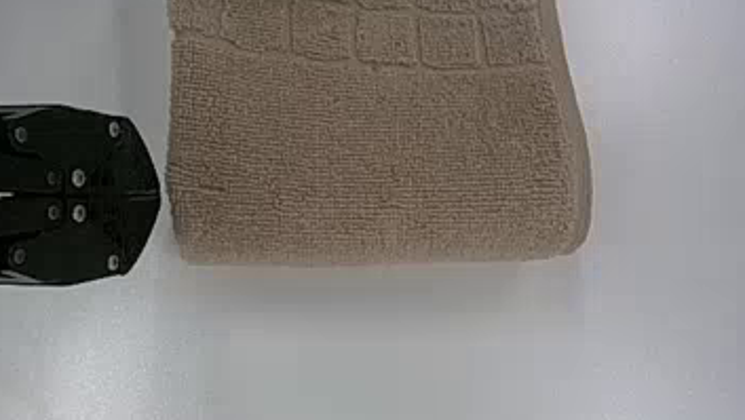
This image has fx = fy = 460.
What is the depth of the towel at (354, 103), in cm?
20.3
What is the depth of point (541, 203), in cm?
19.2
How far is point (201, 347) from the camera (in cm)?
21.9
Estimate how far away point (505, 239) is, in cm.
19.4
